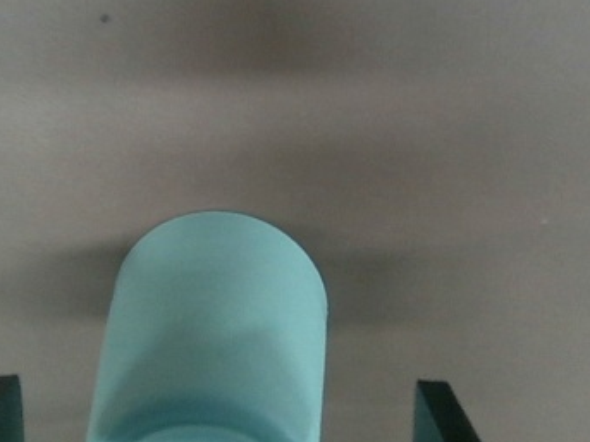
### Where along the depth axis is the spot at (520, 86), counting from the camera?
0.21 m.

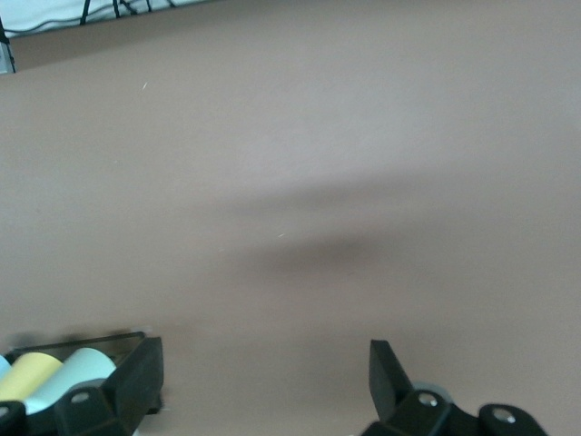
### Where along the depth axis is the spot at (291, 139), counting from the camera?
0.47 m.

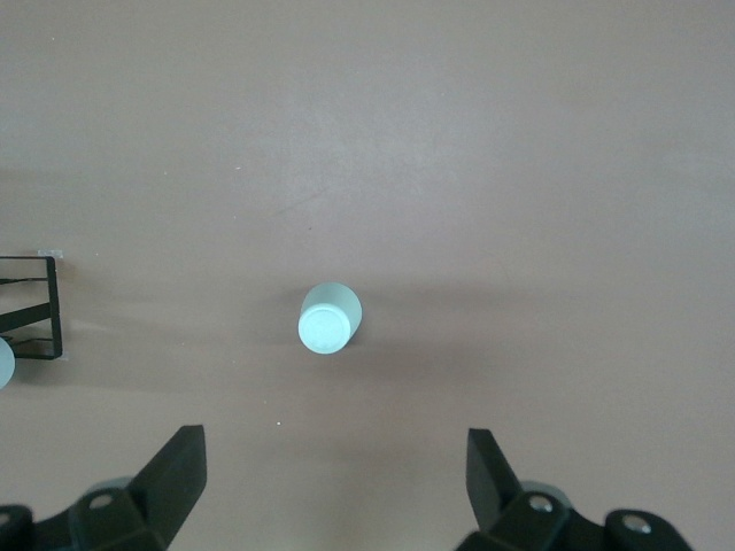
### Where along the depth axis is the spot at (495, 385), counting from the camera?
0.56 m.

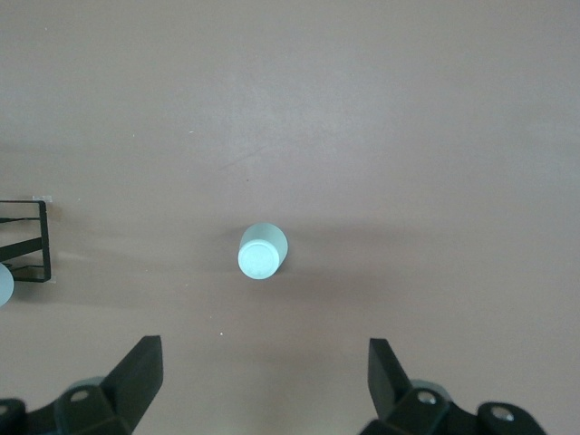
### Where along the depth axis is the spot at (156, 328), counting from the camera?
0.58 m.

